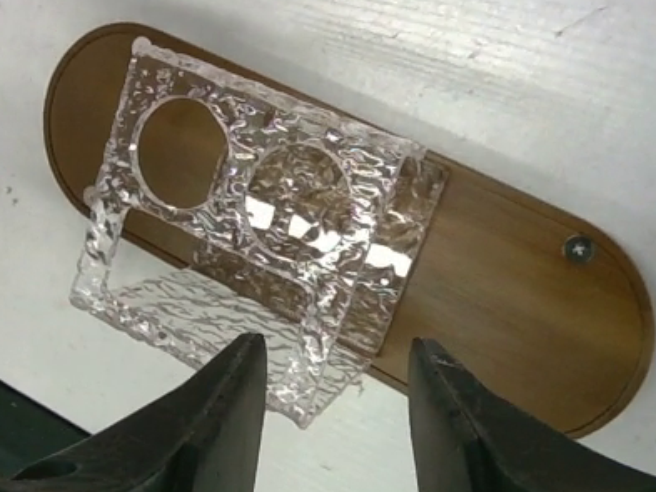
When you look at this picture and think about how far things are from the camera, which would you say is nearer, the spot at pixel (57, 339) or the spot at pixel (459, 97)?
The spot at pixel (459, 97).
What is the depth value of the spot at pixel (321, 314)?
About 0.209 meters.
The spot at pixel (356, 341) closer than 0.5 meters to the lens? Return a boolean.
True
Give me the direct distance from the spot at pixel (483, 85) to the spot at pixel (459, 97).
About 0.011 meters.
What's the camera's distance to the spot at pixel (483, 85)?
About 0.286 meters.
Does the spot at pixel (338, 15) sit beyond the 0.1 meters mark from the camera? Return a boolean.
True
Can you tell how far the spot at pixel (403, 479) is from the camera?
About 0.323 meters.
Work out how far the spot at pixel (57, 339) is from the spot at pixel (338, 15).
About 0.248 meters.
